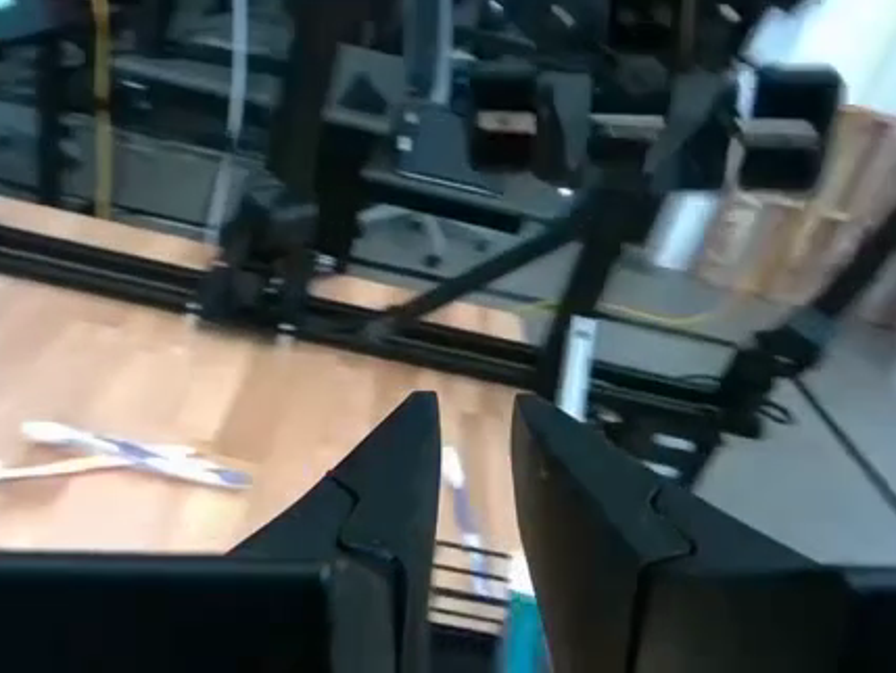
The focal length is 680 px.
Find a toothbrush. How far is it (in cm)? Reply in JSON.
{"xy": [155, 460], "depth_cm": 58.3}
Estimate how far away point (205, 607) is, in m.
0.035
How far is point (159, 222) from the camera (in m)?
2.738
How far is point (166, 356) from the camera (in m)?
0.715
